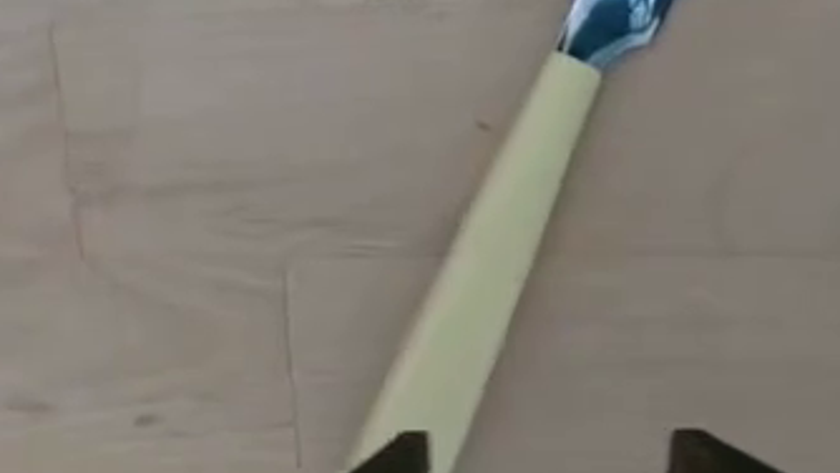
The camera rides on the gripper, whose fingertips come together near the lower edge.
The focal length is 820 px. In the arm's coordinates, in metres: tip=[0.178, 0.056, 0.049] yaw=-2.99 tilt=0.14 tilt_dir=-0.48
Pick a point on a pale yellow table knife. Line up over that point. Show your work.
Pale yellow table knife: at (446, 361)
Going straight down, the gripper lands at: (555, 337)
Error right in the picture ~ -0.022 m
Error up in the picture ~ -0.005 m
Picture right, in the arm's axes = (cos(yaw), sin(yaw)) = (cos(-2.99), sin(-2.99)) = (-0.989, -0.151)
Picture up, in the arm's axes = (-sin(yaw), cos(yaw)) = (0.151, -0.989)
Move = error right * picture right + error up * picture up = -0.022 * (-0.989, -0.151) + (-0.005) * (0.151, -0.989) = (0.021, 0.008) m
New position = tip + move = (0.178, 0.056) + (0.021, 0.008) = (0.199, 0.064) m
Length of the move = sqrt(0.021**2 + 0.008**2) = 0.022 m
Lined up before the move (within 0.02 m)? 0.022 >= 0.02, so no
